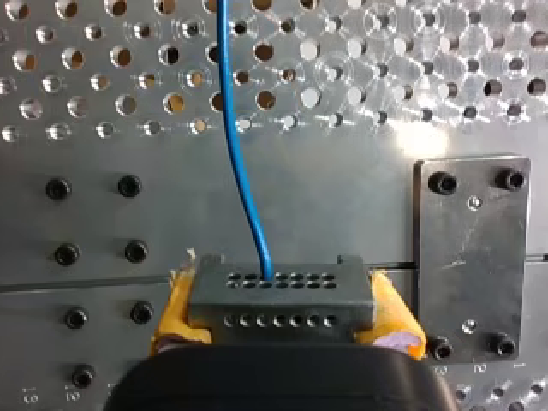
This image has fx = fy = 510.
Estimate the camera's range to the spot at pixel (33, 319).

Looks like 23.9 cm.

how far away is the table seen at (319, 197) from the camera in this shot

About 23.6 cm.

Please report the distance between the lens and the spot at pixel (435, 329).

Around 24.8 cm.

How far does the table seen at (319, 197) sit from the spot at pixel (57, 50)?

Just about 12.8 cm.

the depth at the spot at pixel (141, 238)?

About 23.5 cm.

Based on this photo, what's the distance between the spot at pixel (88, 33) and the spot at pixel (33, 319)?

I get 13.1 cm.

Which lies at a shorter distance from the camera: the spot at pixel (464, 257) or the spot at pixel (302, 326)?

The spot at pixel (302, 326), by the look of it.

